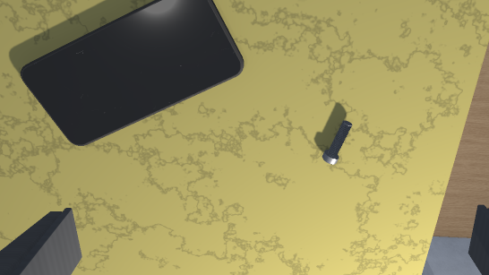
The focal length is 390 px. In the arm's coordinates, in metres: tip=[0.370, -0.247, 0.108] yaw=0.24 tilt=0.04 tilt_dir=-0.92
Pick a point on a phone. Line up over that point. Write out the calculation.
Phone: pixel (135, 65)
Going straight down, the gripper lands at: (271, 29)
Gap right in the picture ≈ -0.095 m
Gap up in the picture ≈ -0.023 m
Picture right, in the arm's axes = (cos(yaw), sin(yaw)) = (cos(0.24), sin(0.24)) = (0.971, 0.238)
Picture up, in the arm's axes = (-sin(yaw), cos(yaw)) = (-0.238, 0.971)
Move = gap right × picture right + gap up × picture up = -0.095 × (0.971, 0.238) + (-0.023) × (-0.238, 0.971) = (-0.087, -0.045) m
Goal = tip + move = (0.370, -0.247) + (-0.087, -0.045) = (0.283, -0.292) m
Distance to move = √((-0.087)² + (-0.045)²) = 0.098 m
Lined up before the move (within 0.02 m)? 0.098 ≥ 0.02, so no
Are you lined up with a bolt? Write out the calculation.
Bolt: pixel (337, 143)
Going straight down, the gripper lands at: (271, 29)
Gap right in the picture ≈ 0.050 m
Gap up in the picture ≈ -0.087 m
Picture right, in the arm's axes = (cos(yaw), sin(yaw)) = (cos(0.24), sin(0.24)) = (0.971, 0.238)
Picture up, in the arm's axes = (-sin(yaw), cos(yaw)) = (-0.238, 0.971)
Move = gap right × picture right + gap up × picture up = 0.050 × (0.971, 0.238) + (-0.087) × (-0.238, 0.971) = (0.069, -0.073) m
Goal = tip + move = (0.370, -0.247) + (0.069, -0.073) = (0.439, -0.320) m
Distance to move = √(0.069² + (-0.073)²) = 0.100 m
Lined up (within 0.02 m)? 0.100 ≥ 0.02, so no
